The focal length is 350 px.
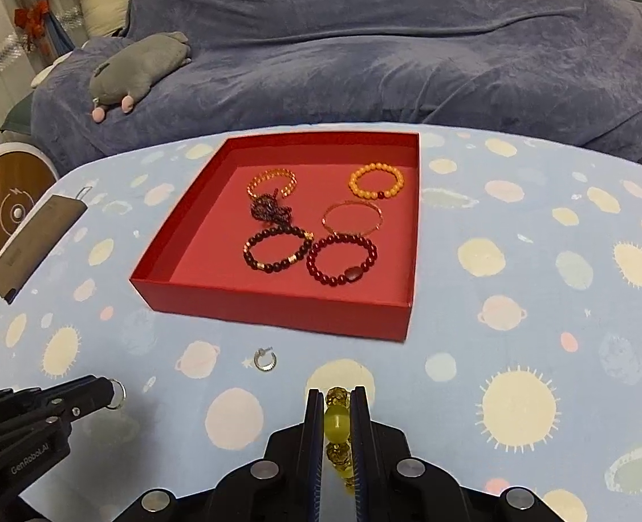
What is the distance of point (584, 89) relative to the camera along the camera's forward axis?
0.70 metres

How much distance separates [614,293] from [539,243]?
0.315 feet

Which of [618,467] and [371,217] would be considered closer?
[618,467]

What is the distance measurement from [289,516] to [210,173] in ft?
1.32

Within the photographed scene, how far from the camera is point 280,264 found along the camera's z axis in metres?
0.33

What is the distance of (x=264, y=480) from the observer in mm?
64

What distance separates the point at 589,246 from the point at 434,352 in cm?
22.5

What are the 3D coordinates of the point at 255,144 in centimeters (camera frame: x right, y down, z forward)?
(-8.4, -15.2, 43.4)

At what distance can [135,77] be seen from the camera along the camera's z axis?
0.95m

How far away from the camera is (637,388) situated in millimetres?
196

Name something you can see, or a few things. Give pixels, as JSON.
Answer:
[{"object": "bracelet", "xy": [337, 425]}, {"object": "ring", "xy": [115, 394]}]

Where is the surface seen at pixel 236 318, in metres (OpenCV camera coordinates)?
(-0.072, 0.047, 0.290)

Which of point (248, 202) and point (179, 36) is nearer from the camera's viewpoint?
point (248, 202)

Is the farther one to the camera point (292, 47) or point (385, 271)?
point (292, 47)

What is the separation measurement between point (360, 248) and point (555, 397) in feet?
0.71

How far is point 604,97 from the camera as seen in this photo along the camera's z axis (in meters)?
0.68

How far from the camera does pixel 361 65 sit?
0.84m

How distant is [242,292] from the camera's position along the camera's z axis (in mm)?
256
